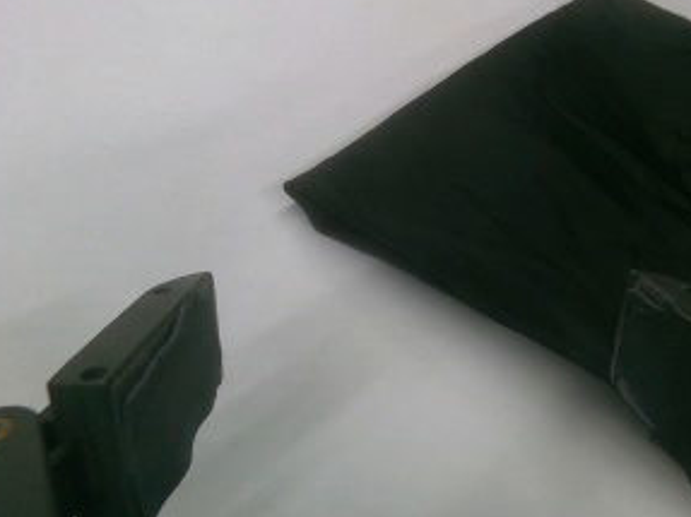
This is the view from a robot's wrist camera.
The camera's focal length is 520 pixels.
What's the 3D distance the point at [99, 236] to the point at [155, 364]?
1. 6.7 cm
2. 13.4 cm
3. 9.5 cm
3. 9.5 cm

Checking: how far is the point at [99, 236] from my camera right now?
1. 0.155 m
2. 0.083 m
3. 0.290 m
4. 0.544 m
1. 0.155 m

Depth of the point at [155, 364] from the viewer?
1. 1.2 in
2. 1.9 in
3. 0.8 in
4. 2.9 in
4. 2.9 in

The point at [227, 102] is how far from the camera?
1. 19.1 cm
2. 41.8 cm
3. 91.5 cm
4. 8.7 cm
1. 19.1 cm

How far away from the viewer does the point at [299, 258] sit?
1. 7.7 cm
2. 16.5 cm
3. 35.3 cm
2. 16.5 cm

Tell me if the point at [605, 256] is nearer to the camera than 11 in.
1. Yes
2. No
1. Yes

